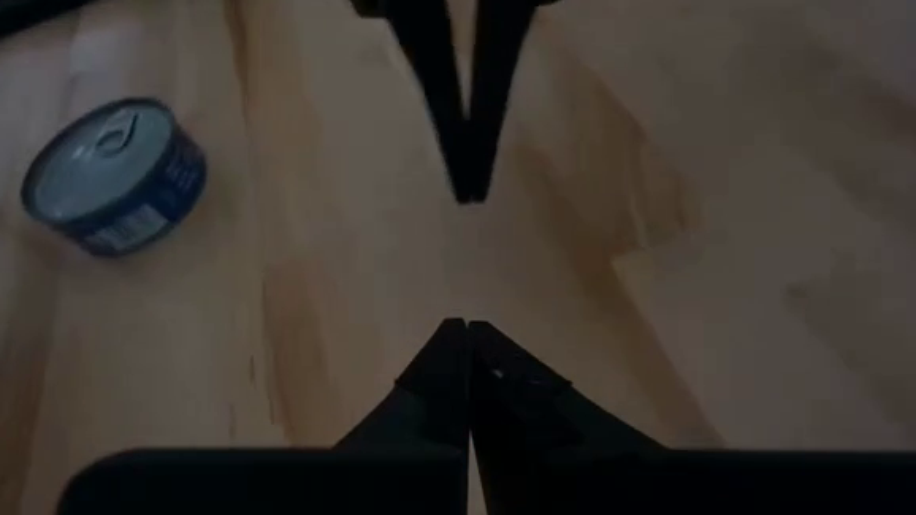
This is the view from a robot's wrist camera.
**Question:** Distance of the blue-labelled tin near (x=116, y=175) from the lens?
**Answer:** 253 mm

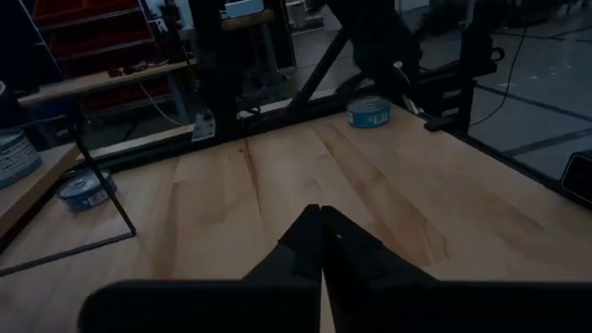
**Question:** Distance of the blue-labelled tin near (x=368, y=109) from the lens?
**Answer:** 567 mm

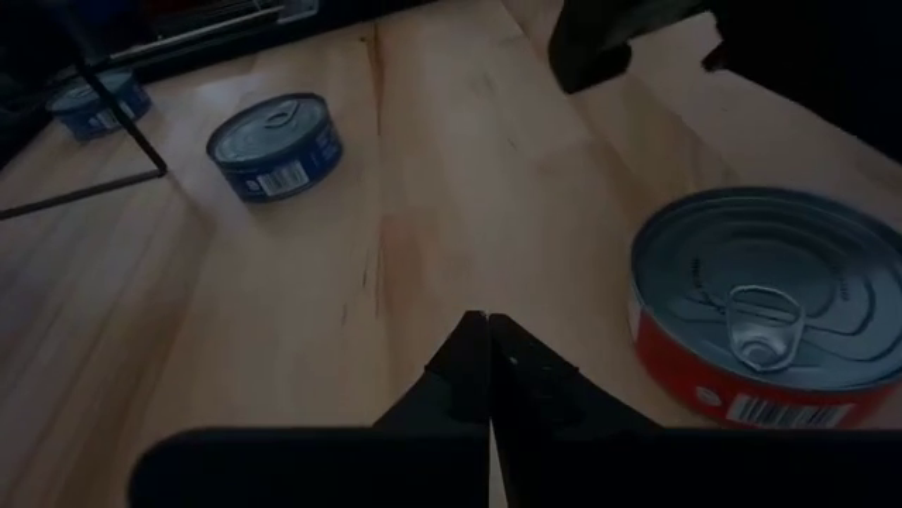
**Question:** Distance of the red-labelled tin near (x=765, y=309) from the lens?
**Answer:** 137 mm

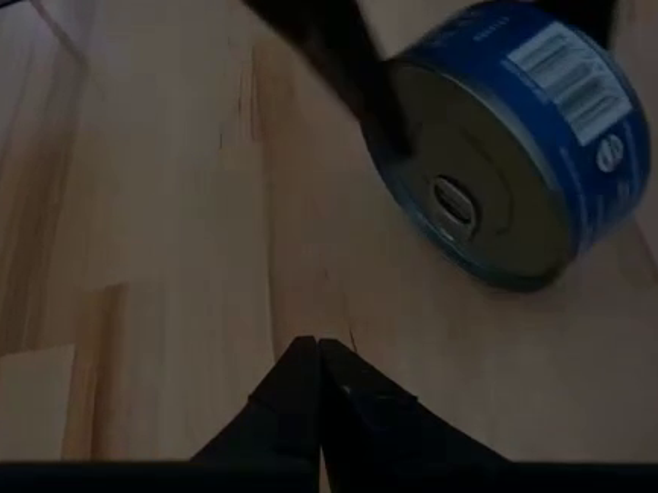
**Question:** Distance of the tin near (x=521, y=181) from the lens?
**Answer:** 131 mm

